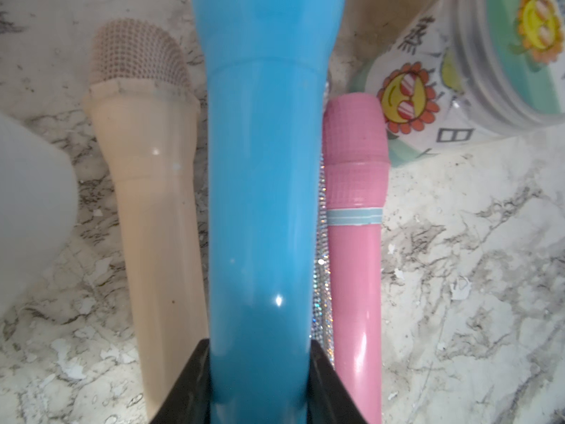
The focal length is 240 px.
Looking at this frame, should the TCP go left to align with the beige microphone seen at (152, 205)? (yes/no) yes
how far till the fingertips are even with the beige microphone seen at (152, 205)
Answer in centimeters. approximately 3.1 cm
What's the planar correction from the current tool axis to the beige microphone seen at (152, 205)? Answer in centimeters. left 4.5 cm, then up 4.5 cm
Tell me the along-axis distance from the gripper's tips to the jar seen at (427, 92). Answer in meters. approximately 0.071 m
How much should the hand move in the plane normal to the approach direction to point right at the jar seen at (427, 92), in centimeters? right 8.7 cm, then up 8.6 cm
